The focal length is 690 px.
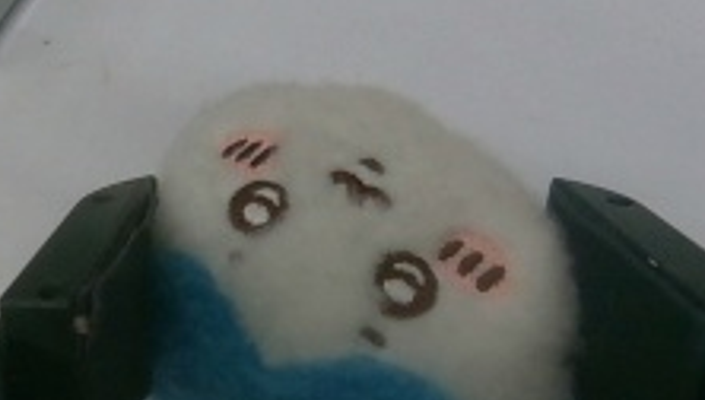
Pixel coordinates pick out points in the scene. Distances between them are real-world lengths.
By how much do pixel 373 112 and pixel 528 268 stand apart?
2.5 cm

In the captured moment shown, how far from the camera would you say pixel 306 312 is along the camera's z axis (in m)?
0.072

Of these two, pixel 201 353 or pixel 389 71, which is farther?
pixel 389 71

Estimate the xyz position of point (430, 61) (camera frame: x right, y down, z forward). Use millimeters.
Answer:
(17, -32, 162)

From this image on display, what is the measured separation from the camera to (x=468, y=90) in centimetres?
15.9

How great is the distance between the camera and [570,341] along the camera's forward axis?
81mm

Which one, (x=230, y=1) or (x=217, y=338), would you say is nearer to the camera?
(x=217, y=338)

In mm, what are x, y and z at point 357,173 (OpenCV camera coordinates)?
(0, -3, 77)

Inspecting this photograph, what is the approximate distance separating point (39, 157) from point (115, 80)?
25mm

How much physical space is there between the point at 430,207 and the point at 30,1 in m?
0.137

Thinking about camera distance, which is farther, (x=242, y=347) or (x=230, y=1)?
(x=230, y=1)

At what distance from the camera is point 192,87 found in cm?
15.6

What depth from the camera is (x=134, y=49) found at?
0.525 ft

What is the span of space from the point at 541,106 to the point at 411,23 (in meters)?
0.036

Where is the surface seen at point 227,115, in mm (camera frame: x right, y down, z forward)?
(-16, -10, 85)

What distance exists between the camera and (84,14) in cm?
16.5

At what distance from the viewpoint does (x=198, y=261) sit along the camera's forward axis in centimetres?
7.5

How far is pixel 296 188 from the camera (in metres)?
0.076

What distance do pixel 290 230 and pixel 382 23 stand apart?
10.4cm

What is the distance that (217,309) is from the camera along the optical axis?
74 millimetres

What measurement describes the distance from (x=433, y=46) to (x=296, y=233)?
10.2cm
